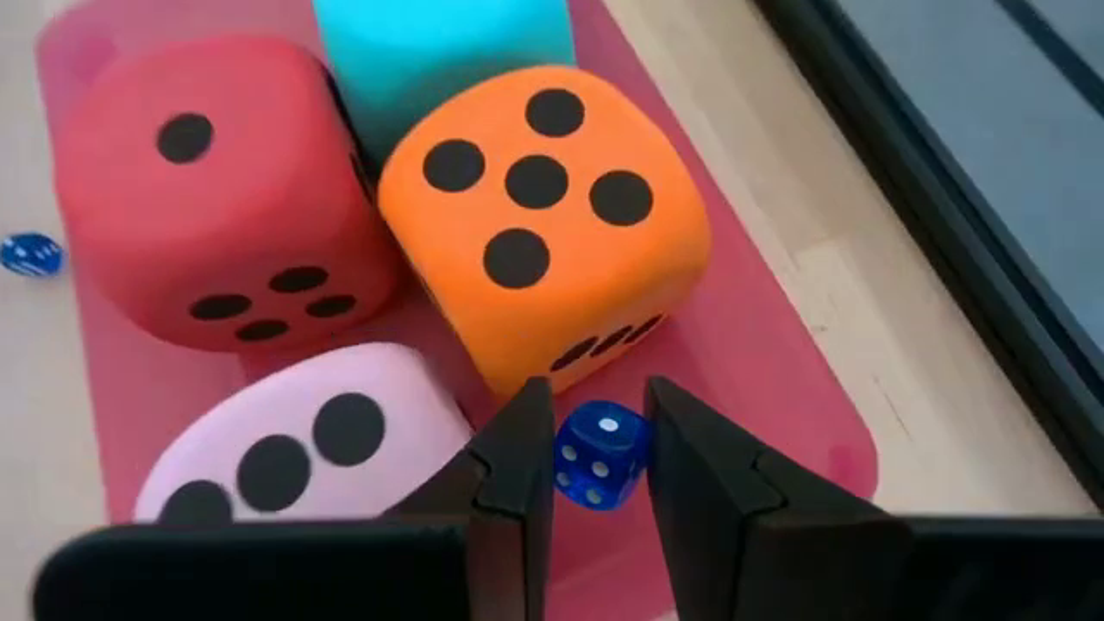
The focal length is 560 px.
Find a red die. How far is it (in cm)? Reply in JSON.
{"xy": [197, 181], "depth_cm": 15.7}
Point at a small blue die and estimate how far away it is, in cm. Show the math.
Position in the image: (601, 456)
Opposite edges: (599, 510), (604, 401)
Apparent span = √((604 - 599)² + (510 - 401)²) = 109 px
True span ≈ 2.0 cm
Distance from the camera = focal length · true span / apparent span = 560 · 2.0 / 109 = 10.3 cm
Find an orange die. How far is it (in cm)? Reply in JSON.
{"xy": [544, 218], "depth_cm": 15.1}
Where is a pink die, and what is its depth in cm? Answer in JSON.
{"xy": [295, 451], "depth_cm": 13.2}
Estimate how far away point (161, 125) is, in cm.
16.2
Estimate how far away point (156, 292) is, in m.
0.160
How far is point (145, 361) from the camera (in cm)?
22.5
